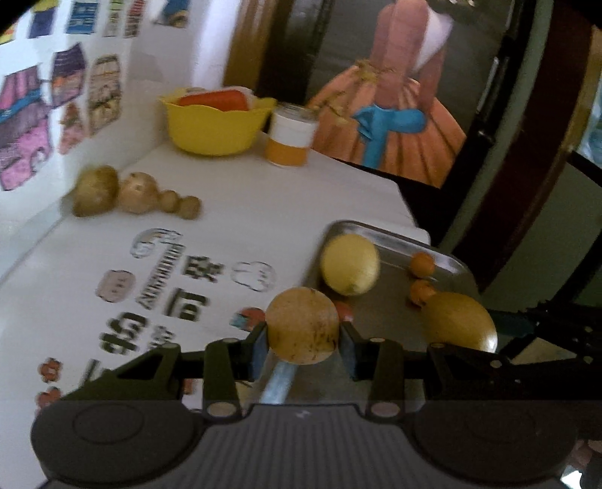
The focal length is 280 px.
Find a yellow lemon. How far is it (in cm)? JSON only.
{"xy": [350, 260], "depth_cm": 24.6}
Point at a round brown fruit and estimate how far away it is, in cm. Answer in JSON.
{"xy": [301, 318], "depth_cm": 14.1}
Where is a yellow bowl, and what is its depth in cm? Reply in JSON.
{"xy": [201, 129], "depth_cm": 37.4}
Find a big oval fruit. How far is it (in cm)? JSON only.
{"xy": [454, 318], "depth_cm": 15.7}
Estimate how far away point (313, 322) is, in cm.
14.0
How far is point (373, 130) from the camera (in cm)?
79.3
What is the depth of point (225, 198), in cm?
35.3
